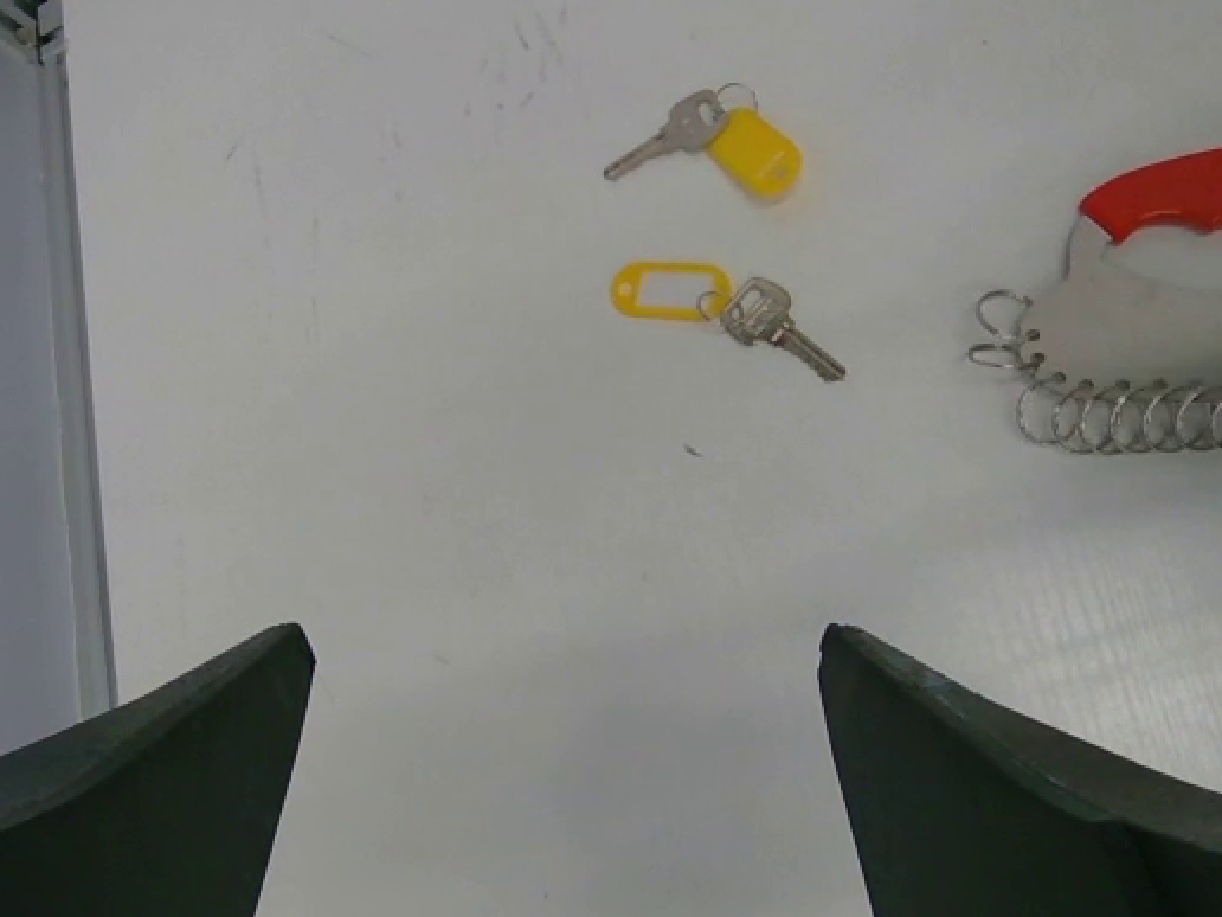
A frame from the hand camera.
The breadth of the yellow tag near (763, 162) is about 0.023 m.
The yellow tag near (763, 162) sits 0.350 m from the camera.
